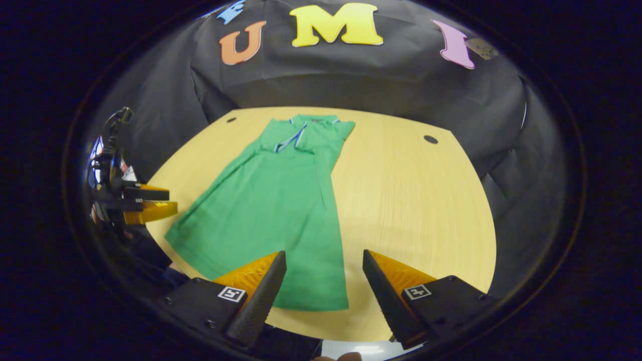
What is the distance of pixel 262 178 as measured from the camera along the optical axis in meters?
0.34

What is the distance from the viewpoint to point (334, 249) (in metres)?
0.23

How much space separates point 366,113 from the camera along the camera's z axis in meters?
0.57

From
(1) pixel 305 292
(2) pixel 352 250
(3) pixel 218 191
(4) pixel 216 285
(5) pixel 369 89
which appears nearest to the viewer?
(4) pixel 216 285

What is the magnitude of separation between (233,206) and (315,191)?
0.17m

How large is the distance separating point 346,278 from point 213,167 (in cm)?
44.8

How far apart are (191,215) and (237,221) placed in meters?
0.14

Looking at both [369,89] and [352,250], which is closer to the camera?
[352,250]

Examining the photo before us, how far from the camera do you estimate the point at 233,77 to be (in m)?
0.55

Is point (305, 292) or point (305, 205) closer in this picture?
point (305, 292)

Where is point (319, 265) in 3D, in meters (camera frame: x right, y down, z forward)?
(-0.002, 0.134, 0.209)

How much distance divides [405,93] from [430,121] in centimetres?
17.4

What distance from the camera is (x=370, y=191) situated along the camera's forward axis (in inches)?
11.92

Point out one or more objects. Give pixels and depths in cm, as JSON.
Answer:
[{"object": "green polo shirt", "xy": [271, 200], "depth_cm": 29.6}, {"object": "light wooden table", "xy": [411, 200], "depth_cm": 27.8}]

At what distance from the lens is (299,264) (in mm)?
211

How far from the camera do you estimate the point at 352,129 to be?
47.7 cm

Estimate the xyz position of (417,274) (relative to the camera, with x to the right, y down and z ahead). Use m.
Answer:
(0.071, 0.076, 0.086)

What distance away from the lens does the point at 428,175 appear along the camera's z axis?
0.32 metres
